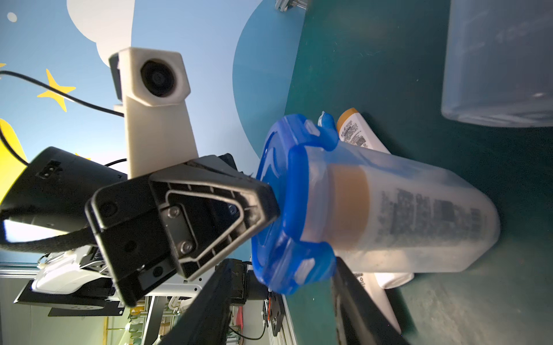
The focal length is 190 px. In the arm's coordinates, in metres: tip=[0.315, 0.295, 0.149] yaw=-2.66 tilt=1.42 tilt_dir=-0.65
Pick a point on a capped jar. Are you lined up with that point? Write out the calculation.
Capped jar: pixel (389, 260)
Where the gripper would land if lowered straight down: (278, 271)
Offset right in the image ≈ 0.012 m
Offset up in the image ≈ 0.007 m
Image right, in the arm's axes = (cos(yaw), sin(yaw)) = (cos(-2.66), sin(-2.66)) = (-0.886, -0.463)
Image up, in the arm's axes = (-sin(yaw), cos(yaw)) = (0.463, -0.886)
Move = offset right · image right + offset up · image up = 0.012 · (-0.886, -0.463) + 0.007 · (0.463, -0.886) = (-0.007, -0.012) m
New position = tip + move = (0.315, 0.295) + (-0.007, -0.012) = (0.308, 0.283) m
Distance to move = √((-0.007)² + (-0.012)²) = 0.014 m
Lined up (within 0.02 m)? 0.014 < 0.02, so yes
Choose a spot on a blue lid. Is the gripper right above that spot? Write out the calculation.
Blue lid: pixel (299, 185)
Where the gripper would land if lowered straight down: (278, 271)
Offset right in the image ≈ 0.037 m
Offset up in the image ≈ 0.023 m
Image right, in the arm's axes = (cos(yaw), sin(yaw)) = (cos(-2.66), sin(-2.66)) = (-0.886, -0.463)
Image up, in the arm's axes = (-sin(yaw), cos(yaw)) = (0.463, -0.886)
Move = offset right · image right + offset up · image up = 0.037 · (-0.886, -0.463) + 0.023 · (0.463, -0.886) = (-0.022, -0.038) m
New position = tip + move = (0.315, 0.295) + (-0.022, -0.038) = (0.293, 0.257) m
Distance to move = √((-0.022)² + (-0.038)²) = 0.044 m
Lined up (within 0.02 m)? 0.044 ≥ 0.02, so no
